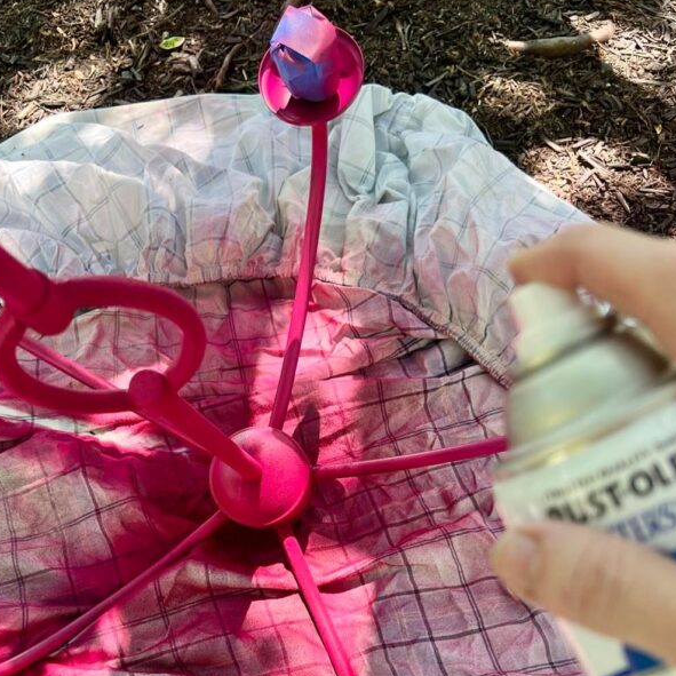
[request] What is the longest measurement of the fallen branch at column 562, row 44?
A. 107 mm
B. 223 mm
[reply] A
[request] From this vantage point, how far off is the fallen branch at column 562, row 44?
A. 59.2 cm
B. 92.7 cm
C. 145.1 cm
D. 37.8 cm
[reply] C
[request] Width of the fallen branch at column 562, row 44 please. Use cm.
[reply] 2.1 cm
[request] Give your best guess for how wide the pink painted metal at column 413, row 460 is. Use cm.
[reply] 1.1 cm
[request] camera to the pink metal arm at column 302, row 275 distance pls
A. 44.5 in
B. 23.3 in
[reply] A
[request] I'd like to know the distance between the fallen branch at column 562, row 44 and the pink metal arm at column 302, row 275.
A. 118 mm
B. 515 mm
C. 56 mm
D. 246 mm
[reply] B
